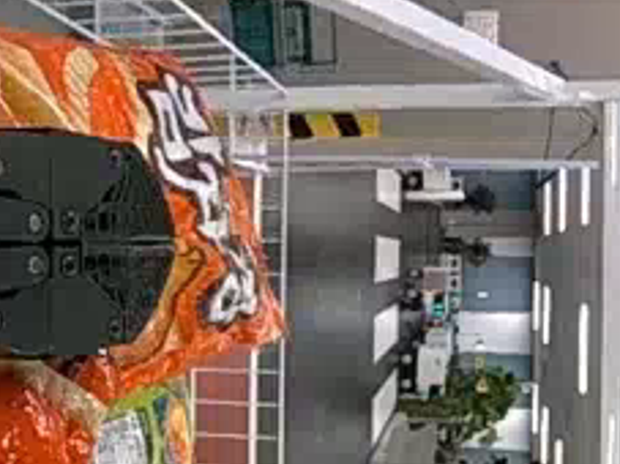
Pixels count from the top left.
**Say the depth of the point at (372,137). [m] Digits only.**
2.140

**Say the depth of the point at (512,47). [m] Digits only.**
1.989

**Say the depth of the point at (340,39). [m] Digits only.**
2.167

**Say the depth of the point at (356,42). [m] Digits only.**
2.151

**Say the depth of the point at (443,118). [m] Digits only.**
2.083

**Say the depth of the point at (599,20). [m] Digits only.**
1.905

